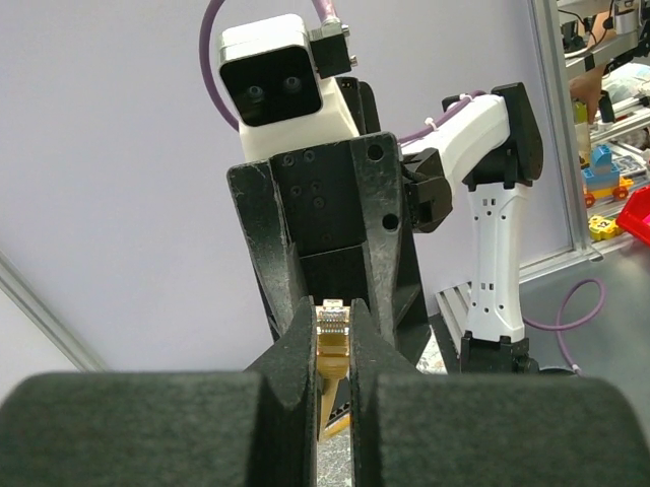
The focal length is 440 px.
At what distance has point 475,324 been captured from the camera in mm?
536

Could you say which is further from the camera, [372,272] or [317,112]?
[317,112]

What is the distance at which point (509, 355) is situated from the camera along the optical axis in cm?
50.7

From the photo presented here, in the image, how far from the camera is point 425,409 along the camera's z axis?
33 mm

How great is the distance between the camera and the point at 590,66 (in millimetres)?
786

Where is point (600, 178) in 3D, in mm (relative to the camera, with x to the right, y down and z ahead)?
(579, -138, 886)

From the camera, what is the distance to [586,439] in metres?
0.031

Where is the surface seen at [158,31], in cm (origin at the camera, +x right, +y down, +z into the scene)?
(-24.7, -31.6, 66.2)

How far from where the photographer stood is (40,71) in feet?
2.246

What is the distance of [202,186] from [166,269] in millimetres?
190

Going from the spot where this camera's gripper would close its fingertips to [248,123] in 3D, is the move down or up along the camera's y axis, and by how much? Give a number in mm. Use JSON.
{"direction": "up", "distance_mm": 80}

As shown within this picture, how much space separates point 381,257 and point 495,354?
1.311ft

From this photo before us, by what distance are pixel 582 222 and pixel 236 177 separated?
79.3 centimetres

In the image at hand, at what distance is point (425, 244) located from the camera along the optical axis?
2.766 ft

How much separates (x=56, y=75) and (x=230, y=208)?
33.1cm

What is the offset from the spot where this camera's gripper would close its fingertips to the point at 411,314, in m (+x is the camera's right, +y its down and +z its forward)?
(0.038, 0.014, 0.062)

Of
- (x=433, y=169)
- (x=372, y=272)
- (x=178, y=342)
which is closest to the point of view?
(x=372, y=272)

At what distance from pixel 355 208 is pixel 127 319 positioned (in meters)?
0.826

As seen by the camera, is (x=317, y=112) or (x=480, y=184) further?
(x=480, y=184)

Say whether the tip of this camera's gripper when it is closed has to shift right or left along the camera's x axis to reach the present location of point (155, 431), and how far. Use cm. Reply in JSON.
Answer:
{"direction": "left", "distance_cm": 1.7}

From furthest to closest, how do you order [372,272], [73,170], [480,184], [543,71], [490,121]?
[73,170], [543,71], [480,184], [490,121], [372,272]

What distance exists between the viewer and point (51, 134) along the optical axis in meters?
0.730

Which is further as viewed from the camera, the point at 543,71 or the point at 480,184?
the point at 543,71

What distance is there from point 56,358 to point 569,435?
104.1 centimetres

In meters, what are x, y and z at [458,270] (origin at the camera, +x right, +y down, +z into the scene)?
(0.271, 0.055, 0.872)

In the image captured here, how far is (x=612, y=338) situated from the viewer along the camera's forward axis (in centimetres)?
63.0

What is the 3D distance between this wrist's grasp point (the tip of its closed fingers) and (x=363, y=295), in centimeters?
6.8
